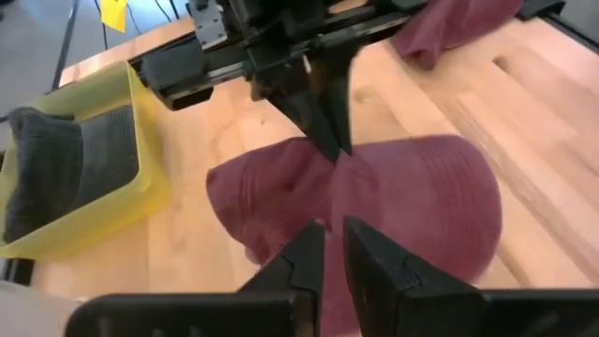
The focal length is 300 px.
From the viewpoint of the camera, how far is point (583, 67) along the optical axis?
33.2 centimetres

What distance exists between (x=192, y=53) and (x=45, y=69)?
316.0 cm

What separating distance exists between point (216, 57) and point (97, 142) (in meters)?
0.29

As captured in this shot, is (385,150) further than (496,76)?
No

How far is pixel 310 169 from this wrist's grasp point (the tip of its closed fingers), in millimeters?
84

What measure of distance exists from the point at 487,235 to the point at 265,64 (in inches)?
6.39

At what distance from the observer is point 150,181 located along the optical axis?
34.3 cm

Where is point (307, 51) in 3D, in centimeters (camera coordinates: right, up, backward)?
(0.3, 7.1, -18.0)

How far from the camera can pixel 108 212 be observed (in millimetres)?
337

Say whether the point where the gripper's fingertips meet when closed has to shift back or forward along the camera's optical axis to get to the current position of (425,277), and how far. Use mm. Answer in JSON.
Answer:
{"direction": "back", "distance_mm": 47}

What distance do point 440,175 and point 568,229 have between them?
0.17 m

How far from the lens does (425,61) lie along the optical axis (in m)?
0.38

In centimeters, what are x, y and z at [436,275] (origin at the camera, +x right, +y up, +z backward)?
(2.8, -2.2, -6.3)

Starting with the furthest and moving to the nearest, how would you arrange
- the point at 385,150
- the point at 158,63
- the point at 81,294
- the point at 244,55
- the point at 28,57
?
the point at 28,57 > the point at 81,294 > the point at 385,150 > the point at 244,55 > the point at 158,63

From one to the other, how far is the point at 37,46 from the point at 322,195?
11.977ft

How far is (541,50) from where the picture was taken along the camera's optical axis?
35.8 cm

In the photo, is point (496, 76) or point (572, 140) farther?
point (496, 76)

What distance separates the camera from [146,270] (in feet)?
1.09

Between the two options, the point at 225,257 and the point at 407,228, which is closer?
the point at 407,228

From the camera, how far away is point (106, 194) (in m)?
0.34

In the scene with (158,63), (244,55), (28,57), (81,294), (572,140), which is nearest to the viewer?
(158,63)

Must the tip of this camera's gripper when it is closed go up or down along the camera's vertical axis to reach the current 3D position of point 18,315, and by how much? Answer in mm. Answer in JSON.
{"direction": "down", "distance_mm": 84}

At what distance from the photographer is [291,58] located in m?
0.17

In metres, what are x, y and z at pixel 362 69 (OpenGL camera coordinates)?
(0.083, 0.139, -0.413)

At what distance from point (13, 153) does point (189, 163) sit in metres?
0.24

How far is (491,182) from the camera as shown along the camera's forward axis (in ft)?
0.60

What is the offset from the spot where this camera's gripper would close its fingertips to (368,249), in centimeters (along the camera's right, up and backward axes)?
(0.7, -0.1, 3.3)
